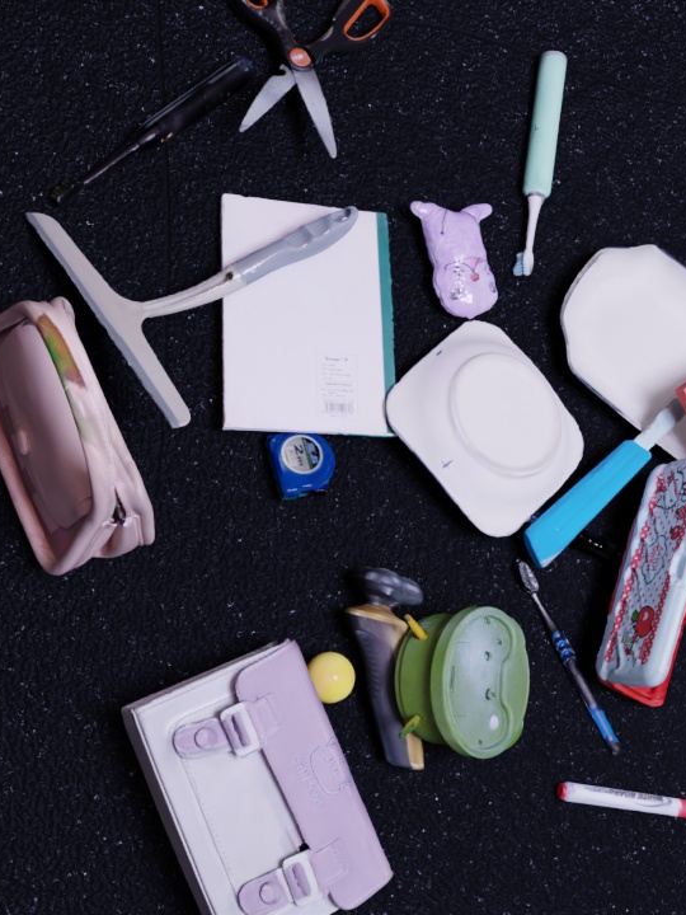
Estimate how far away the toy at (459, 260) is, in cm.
103.0
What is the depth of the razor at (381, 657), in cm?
94.1
